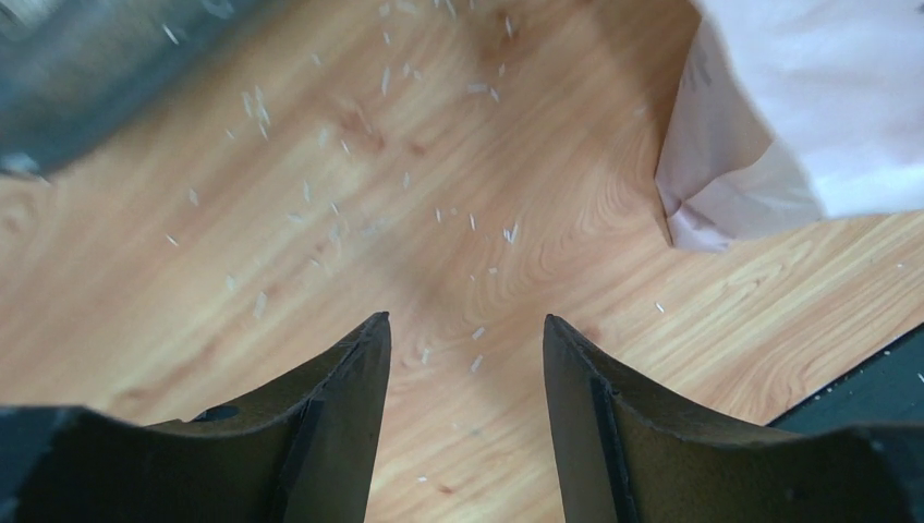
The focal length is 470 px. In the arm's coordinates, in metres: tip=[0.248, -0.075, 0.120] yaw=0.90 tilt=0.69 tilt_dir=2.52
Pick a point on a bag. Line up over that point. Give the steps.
Bag: pixel (793, 149)
Spot straight below the gripper: (474, 256)
Offset right in the picture ≈ 0.067 m
Offset up in the picture ≈ 0.052 m
Picture right, in the arm's axes = (cos(yaw), sin(yaw)) = (cos(0.90), sin(0.90)) = (0.622, 0.783)
Picture up, in the arm's axes = (-sin(yaw), cos(yaw)) = (-0.783, 0.622)
Move = offset right × picture right + offset up × picture up = 0.067 × (0.622, 0.783) + 0.052 × (-0.783, 0.622) = (0.001, 0.085) m
Goal = tip + move = (0.248, -0.075) + (0.001, 0.085) = (0.249, 0.010) m
Length of the move = √(0.001² + 0.085²) = 0.085 m
Lined up to begin with (within 0.02 m)? 0.085 ≥ 0.02, so no
